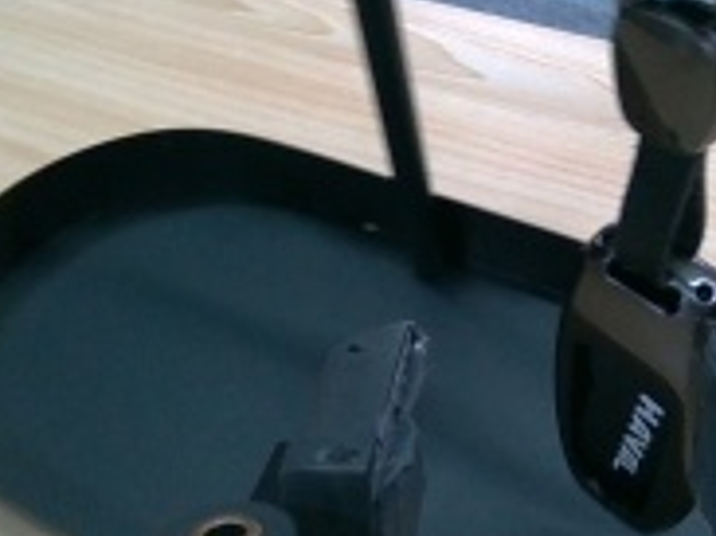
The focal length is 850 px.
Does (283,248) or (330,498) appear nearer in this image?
(330,498)

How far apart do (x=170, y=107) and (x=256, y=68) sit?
0.144ft

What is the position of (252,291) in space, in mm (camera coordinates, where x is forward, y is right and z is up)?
(322, -37, -9)

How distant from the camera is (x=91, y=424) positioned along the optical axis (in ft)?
0.969

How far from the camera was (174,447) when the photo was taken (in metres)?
0.283

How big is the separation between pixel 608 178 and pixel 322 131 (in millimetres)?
126

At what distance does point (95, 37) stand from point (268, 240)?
0.605 ft

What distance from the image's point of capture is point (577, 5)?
154.6 centimetres

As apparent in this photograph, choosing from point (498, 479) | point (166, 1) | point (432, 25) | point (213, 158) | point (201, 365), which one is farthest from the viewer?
point (166, 1)

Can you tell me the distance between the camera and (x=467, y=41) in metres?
0.410

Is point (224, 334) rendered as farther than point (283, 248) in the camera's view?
No

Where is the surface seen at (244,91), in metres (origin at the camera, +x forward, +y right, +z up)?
(0.409, -0.050, 0.079)

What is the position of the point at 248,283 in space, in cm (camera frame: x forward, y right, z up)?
(32.5, -3.9, -0.6)

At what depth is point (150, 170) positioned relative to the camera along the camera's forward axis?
35.2 centimetres

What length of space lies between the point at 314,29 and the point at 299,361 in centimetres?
20.2

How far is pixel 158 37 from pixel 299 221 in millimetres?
162

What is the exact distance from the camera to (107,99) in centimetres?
42.1

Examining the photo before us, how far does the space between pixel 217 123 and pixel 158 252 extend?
3.15 inches

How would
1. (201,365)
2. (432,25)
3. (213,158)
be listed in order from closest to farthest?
(201,365) < (213,158) < (432,25)

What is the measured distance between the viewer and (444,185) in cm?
34.7

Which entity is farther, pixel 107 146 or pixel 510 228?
pixel 107 146

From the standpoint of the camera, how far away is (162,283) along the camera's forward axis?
0.333 meters

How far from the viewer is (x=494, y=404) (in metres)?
0.270
